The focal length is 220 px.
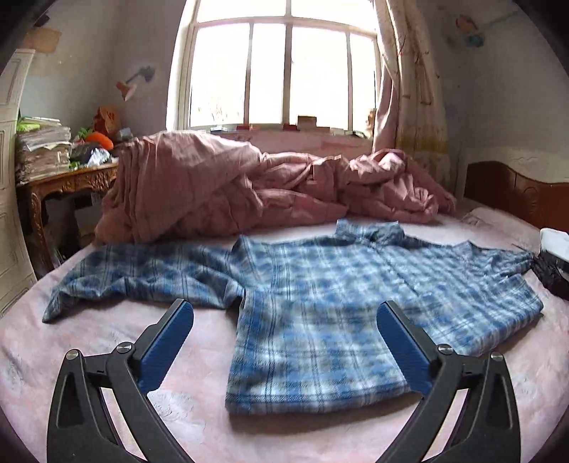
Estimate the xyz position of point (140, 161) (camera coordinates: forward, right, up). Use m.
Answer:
(0.351, -0.285, 0.152)

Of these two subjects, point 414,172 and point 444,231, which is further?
point 414,172

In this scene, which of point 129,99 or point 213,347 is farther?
point 129,99

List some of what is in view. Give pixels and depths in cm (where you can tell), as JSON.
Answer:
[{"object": "blue plaid shirt", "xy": [320, 306], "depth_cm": 26.5}, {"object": "crumpled pink quilt", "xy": [249, 189], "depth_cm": 54.3}, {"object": "cluttered carved wooden table", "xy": [64, 178]}]

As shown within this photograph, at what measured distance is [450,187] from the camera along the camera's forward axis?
3.812 ft

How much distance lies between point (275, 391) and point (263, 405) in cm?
1.7

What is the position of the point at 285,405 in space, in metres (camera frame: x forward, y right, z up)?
(0.141, 0.003, -0.138)

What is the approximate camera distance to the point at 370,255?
46.8 centimetres

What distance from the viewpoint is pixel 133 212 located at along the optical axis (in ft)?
1.232

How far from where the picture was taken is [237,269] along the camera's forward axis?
0.361 m

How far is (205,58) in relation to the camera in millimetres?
1135

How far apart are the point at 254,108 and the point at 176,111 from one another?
568 millimetres

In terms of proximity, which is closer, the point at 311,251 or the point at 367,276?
the point at 367,276

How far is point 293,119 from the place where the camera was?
134.5 centimetres

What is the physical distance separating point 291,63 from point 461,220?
146.8 cm

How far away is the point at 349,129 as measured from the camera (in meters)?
1.356

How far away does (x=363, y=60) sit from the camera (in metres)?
1.156

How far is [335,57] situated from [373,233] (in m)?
1.459
